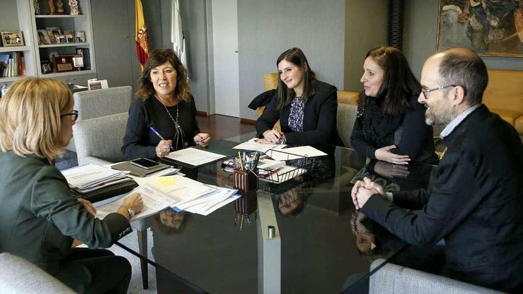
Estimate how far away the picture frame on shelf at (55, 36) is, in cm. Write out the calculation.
Edges: (46, 31), (62, 31)
Physical span ≈ 22.3 cm
Span in pixels = 62 − 46 = 16 px
Focal length ≈ 470 px
Depth = focal length × physical span ÷ span in pixels = 470 × 22.3 ÷ 16 = 655.1 cm
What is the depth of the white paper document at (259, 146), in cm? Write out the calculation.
Edges: (233, 148), (285, 145)
Physical span ≈ 30.1 cm
Span in pixels = √((285 − 233)² + (148 − 145)²) = 52 px
Depth = focal length × physical span ÷ span in pixels = 470 × 30.1 ÷ 52 = 272.1 cm
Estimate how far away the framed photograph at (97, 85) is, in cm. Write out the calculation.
Edges: (87, 85), (107, 82)
Physical span ≈ 24.0 cm
Span in pixels = √((107 − 87)² + (85 − 82)²) = 20 px
Depth = focal length × physical span ÷ span in pixels = 470 × 24.0 ÷ 20 = 564.0 cm
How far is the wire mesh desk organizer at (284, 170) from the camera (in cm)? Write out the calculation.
Edges: (258, 169), (306, 169)
Physical span ≈ 23.1 cm
Span in pixels = 306 − 258 = 48 px
Depth = focal length × physical span ÷ span in pixels = 470 × 23.1 ÷ 48 = 226.2 cm
